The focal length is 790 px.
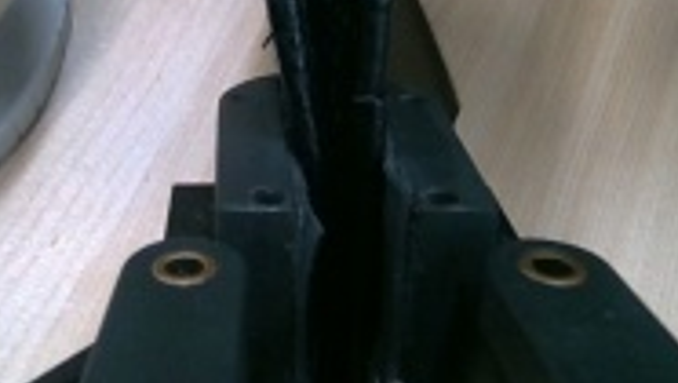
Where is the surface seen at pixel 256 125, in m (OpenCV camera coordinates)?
(-0.010, -0.008, 0.095)

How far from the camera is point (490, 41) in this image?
0.281 m

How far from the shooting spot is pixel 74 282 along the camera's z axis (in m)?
0.218

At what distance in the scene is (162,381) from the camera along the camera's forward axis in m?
0.060

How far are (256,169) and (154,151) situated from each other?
0.158 m

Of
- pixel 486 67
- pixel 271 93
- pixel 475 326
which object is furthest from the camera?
pixel 486 67

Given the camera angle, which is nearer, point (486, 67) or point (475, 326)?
point (475, 326)

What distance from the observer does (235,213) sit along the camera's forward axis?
0.079m

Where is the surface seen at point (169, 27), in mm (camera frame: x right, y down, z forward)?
(-55, -53, 249)

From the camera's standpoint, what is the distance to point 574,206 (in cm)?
27.0

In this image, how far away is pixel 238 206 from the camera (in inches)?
3.10

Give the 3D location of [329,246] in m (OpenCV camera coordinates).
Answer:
(-0.001, 0.006, 0.091)

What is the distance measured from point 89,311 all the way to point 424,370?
6.08 inches

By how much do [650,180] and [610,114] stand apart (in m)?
0.025

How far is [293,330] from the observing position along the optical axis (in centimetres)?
8.2

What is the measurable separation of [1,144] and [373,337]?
162 millimetres

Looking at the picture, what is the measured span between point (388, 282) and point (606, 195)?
0.207 meters

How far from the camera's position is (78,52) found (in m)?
0.238

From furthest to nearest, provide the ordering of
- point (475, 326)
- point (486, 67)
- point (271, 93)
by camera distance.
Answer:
point (486, 67) → point (271, 93) → point (475, 326)

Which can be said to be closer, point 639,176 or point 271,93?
point 271,93

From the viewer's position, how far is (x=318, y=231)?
0.287ft

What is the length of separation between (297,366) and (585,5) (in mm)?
249
